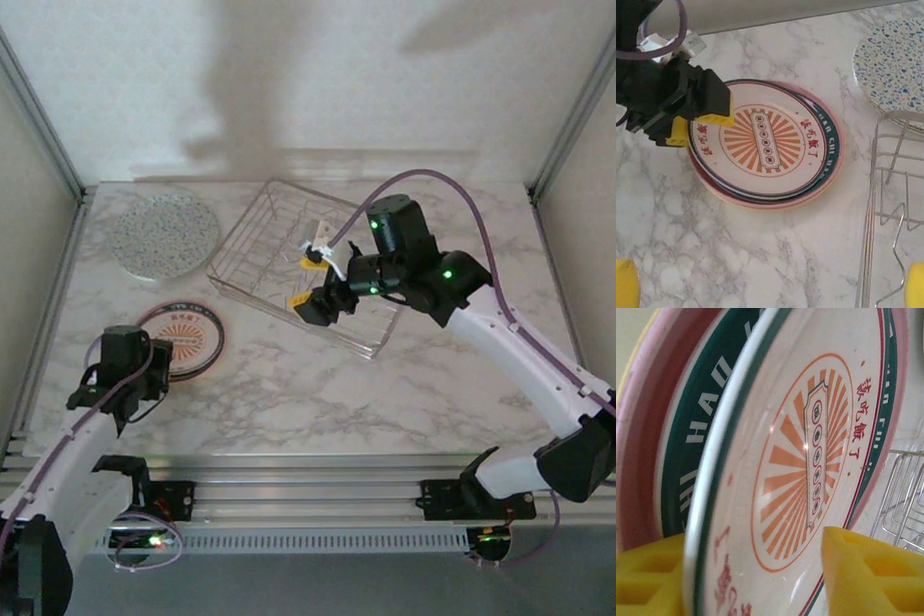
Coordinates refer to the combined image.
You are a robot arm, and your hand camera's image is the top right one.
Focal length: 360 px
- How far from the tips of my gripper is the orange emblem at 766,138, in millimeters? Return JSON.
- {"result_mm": 389}
